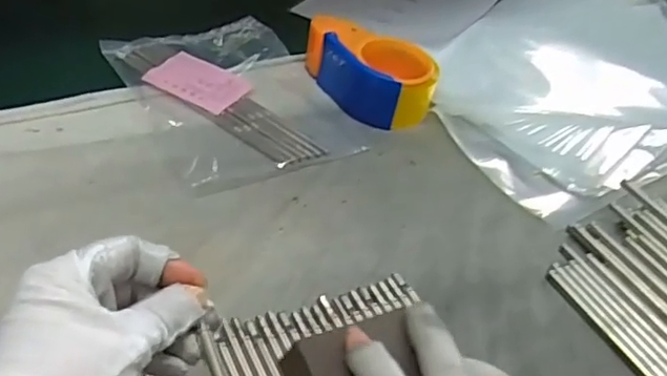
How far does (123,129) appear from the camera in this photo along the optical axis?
547 mm

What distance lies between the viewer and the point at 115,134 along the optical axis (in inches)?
21.29

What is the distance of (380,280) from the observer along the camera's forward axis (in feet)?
1.49

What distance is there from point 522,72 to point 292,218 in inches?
16.92

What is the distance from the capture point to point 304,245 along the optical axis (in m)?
0.48

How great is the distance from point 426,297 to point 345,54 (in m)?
0.28

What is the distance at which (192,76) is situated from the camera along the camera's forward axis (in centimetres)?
61.4

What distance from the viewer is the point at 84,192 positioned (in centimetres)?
48.0

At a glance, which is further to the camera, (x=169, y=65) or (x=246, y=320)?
(x=169, y=65)

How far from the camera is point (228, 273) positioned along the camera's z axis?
0.44 metres

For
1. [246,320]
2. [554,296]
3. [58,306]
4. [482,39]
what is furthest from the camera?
[482,39]

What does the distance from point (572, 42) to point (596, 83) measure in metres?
0.07

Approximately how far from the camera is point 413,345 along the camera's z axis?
11.30 inches

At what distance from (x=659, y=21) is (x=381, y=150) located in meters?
0.46

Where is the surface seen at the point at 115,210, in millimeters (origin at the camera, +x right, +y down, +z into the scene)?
(-173, 18, 470)

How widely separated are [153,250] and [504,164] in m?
0.41

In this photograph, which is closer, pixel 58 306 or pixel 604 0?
pixel 58 306

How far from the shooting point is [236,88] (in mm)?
614

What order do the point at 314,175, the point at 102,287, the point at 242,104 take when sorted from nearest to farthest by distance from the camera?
the point at 102,287
the point at 314,175
the point at 242,104

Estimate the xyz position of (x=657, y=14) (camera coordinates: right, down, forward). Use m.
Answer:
(0.416, -0.224, 0.815)

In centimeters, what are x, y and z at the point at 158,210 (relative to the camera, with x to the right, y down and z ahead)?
(-14.0, 1.8, 47.8)

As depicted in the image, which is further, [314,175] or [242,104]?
[242,104]

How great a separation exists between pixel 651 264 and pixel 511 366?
17.1 cm
